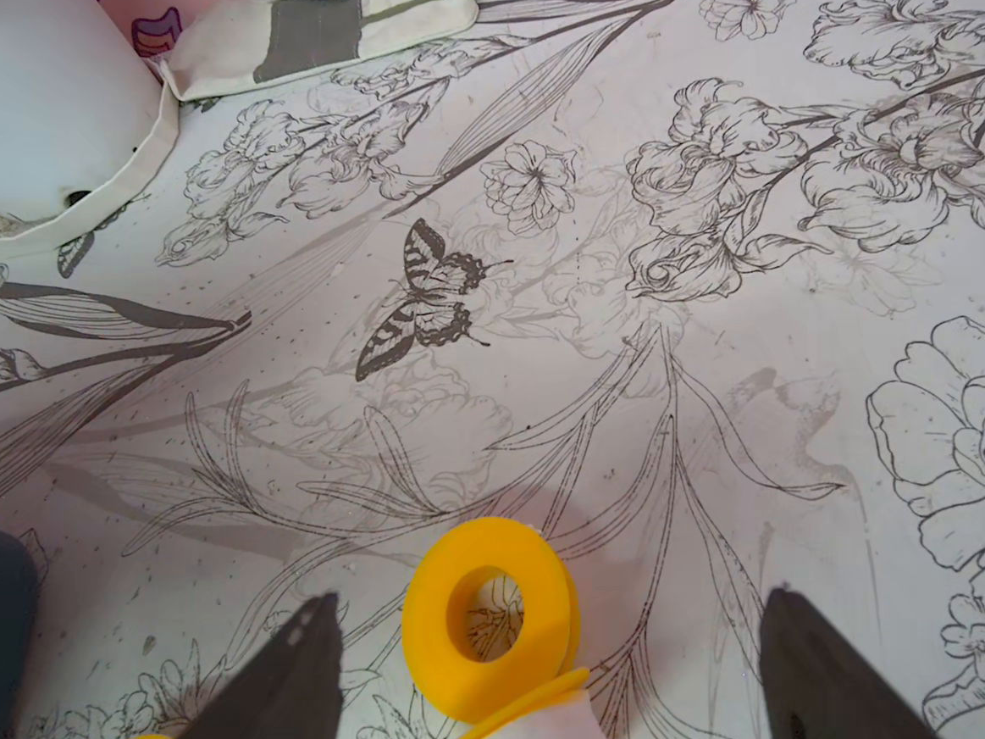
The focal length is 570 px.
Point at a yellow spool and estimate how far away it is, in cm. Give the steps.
Position in the image: (489, 548)
Endpoints: (406, 659), (565, 569)
Size in pixels = √((565 − 406)² + (659 − 569)²) = 183 px
Actual size ≈ 5.9 cm
Distance = focal length × actual size ÷ size in pixels = 570 × 5.9 ÷ 183 = 18.4 cm
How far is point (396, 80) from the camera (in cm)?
38.6
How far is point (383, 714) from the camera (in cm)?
20.5
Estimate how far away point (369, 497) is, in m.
0.25
